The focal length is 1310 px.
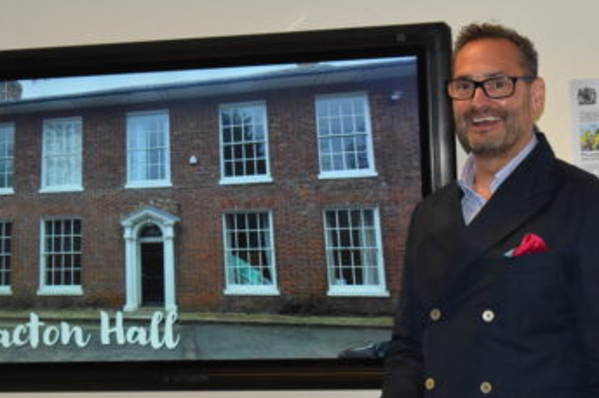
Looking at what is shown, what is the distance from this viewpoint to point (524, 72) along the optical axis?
9.03ft

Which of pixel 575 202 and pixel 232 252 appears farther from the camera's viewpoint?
pixel 232 252

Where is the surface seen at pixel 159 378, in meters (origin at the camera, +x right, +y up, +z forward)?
(-0.39, -0.50, 3.66)

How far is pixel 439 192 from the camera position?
113 inches

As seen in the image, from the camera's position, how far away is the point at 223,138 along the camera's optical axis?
364cm

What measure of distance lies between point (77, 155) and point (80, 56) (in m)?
0.28

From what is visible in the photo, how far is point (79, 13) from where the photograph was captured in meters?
3.89

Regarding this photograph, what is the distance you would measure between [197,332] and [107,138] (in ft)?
2.00

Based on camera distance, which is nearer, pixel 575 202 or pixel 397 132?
pixel 575 202

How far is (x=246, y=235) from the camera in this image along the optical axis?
3621 mm

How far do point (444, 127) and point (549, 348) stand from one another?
108 centimetres

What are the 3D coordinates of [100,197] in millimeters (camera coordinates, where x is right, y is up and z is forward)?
(-562, 4, 3729)

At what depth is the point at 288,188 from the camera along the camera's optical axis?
11.8ft

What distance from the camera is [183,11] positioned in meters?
3.80

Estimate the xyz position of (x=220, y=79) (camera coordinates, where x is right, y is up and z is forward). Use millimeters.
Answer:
(-219, 332, 3662)

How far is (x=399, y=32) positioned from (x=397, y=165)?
0.36 metres

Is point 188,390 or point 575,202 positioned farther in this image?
point 188,390

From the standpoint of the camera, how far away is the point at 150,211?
3697mm

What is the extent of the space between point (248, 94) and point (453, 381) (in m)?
1.31

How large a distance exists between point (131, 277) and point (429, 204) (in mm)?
1145

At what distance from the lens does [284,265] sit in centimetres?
358
